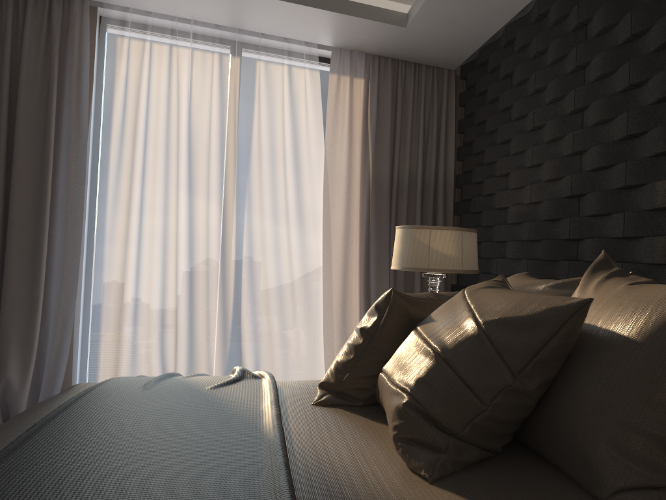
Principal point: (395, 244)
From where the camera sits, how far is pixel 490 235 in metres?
3.61

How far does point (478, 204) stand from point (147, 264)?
2108 millimetres

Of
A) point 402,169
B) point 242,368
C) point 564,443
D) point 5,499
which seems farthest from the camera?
point 402,169

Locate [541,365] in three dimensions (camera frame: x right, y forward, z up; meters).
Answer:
(0.32, 1.26, -0.27)

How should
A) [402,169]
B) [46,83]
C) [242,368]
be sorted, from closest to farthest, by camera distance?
1. [242,368]
2. [46,83]
3. [402,169]

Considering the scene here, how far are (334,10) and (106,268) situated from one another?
205cm

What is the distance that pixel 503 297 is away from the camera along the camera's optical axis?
4.45 feet

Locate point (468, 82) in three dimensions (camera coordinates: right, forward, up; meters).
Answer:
(0.51, 4.00, 1.13)

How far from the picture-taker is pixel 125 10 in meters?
3.47

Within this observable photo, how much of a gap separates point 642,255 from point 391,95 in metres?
2.42

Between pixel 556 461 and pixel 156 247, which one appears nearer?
pixel 556 461

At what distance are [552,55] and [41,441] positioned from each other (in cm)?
262

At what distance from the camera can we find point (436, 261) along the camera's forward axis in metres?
2.80

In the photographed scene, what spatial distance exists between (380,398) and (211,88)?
2.76m

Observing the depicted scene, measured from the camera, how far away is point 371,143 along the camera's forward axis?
400cm

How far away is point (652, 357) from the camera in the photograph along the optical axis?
3.76ft

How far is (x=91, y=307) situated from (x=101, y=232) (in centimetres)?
45

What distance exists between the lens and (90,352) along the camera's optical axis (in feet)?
11.1

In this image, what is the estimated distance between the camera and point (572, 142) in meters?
2.64

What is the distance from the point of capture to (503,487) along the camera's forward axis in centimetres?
116

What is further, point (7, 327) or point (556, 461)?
point (7, 327)

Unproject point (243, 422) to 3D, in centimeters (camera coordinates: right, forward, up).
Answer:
(-39, 147, -46)

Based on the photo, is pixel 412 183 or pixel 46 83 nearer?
pixel 46 83
